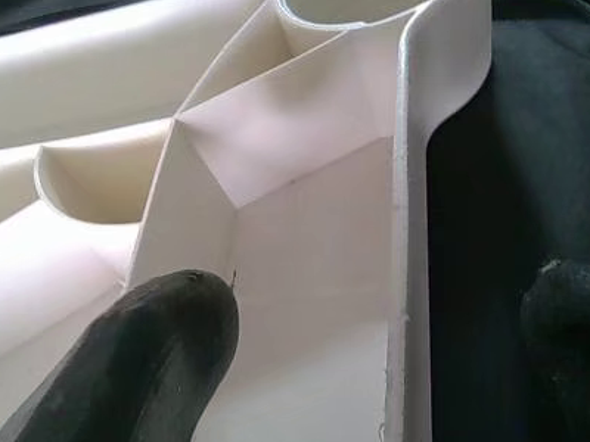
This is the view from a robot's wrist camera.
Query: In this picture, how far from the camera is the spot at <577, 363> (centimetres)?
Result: 8.3cm
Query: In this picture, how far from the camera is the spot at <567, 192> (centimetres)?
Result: 15.7cm
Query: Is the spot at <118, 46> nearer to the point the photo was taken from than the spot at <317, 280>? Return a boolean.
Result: False
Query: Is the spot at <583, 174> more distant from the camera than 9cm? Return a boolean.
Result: True
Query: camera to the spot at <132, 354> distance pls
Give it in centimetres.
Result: 7.0cm
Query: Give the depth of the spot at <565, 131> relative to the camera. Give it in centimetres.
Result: 17.0cm
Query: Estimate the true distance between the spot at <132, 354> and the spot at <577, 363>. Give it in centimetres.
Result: 6.1cm
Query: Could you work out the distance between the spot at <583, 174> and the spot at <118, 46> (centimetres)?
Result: 17.0cm
